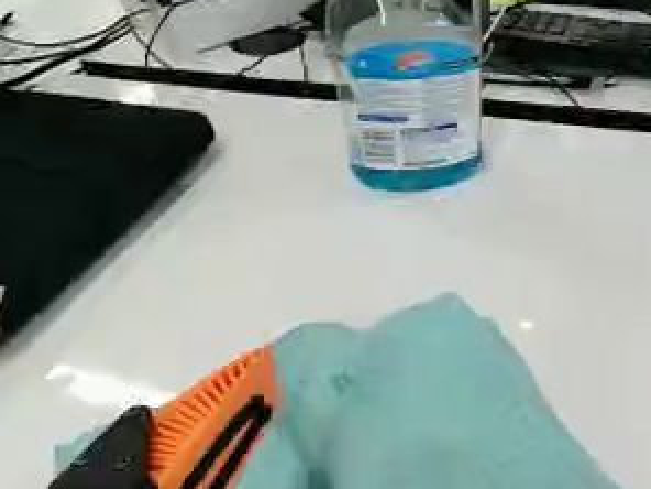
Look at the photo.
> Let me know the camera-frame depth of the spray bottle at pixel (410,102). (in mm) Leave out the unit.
371
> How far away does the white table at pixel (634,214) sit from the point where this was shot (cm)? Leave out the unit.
35
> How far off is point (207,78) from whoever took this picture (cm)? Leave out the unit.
63
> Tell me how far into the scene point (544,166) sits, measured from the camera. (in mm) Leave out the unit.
416
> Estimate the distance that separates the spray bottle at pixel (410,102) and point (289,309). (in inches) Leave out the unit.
6
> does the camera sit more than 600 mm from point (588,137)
no
